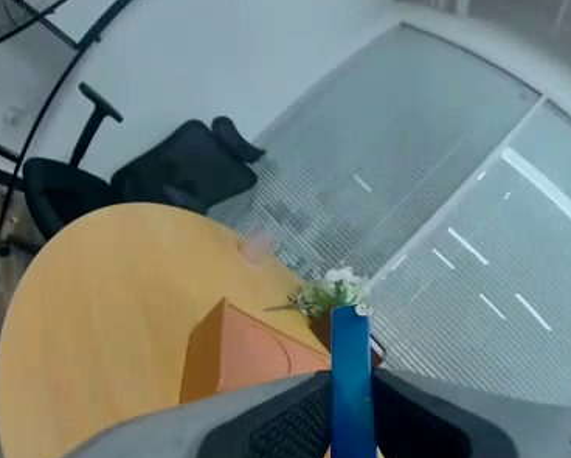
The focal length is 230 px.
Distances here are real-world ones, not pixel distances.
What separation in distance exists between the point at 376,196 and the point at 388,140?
31.4cm

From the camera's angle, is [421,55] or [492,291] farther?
[421,55]

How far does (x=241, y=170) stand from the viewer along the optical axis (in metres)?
1.193

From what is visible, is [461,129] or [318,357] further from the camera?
[461,129]

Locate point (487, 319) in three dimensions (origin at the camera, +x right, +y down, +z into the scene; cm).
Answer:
(79.3, 35.2, 66.8)

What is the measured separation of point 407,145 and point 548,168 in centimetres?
72.4

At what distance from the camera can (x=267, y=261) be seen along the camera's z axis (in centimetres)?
77.7

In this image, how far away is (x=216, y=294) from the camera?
1.411ft

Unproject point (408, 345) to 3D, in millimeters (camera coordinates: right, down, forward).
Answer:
(485, 474, 788)

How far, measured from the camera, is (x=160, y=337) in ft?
0.865

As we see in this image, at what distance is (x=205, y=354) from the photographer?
0.229 metres

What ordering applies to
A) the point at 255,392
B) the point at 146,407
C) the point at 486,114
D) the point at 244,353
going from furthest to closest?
1. the point at 486,114
2. the point at 244,353
3. the point at 146,407
4. the point at 255,392

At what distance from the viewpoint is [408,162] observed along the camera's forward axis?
997mm

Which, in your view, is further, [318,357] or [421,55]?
[421,55]

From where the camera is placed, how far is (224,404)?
6.8cm

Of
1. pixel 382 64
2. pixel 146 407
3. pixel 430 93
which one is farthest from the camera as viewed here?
pixel 382 64

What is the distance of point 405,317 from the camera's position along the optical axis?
2.712ft

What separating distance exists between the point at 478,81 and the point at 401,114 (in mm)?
531

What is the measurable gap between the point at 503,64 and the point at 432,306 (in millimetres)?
1500

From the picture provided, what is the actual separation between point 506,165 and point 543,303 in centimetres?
65.6

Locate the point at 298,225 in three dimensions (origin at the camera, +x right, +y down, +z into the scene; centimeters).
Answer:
(6.3, -1.6, 115.8)

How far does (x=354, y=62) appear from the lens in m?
1.312

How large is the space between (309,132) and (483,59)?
1176 millimetres
